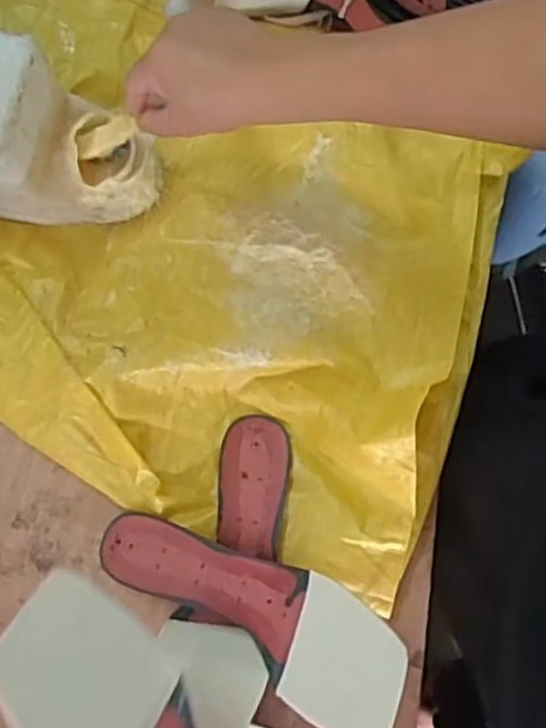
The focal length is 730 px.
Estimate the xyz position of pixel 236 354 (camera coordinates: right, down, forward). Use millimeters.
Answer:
(-29, -8, 570)

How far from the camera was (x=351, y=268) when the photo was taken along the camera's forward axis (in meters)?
0.597

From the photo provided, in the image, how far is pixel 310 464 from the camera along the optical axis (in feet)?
1.909

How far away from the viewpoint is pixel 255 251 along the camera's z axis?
605 millimetres

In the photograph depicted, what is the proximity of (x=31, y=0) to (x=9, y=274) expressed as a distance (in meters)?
0.262

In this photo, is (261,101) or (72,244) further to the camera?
(72,244)

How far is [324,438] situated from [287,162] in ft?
0.795

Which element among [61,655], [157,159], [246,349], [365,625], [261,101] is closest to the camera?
[61,655]

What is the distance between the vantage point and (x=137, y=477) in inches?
22.26

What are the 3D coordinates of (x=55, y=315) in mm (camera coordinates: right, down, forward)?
(-177, -40, 586)

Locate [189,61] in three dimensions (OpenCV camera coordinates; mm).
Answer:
(-53, -192, 453)

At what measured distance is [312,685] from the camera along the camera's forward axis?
20.44 inches

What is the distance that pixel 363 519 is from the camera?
568mm

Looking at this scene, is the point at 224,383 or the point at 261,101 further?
the point at 224,383

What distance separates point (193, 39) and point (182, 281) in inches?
7.96

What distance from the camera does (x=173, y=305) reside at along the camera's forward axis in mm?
586

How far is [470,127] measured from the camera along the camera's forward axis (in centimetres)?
41.0

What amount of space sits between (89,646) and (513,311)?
1029 mm

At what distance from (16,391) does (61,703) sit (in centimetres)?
26.0

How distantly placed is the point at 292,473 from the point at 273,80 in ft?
0.976

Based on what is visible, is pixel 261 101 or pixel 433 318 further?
pixel 433 318

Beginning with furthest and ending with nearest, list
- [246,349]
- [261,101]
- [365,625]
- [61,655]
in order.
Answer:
[246,349] → [365,625] → [261,101] → [61,655]

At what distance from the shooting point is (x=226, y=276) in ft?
1.995
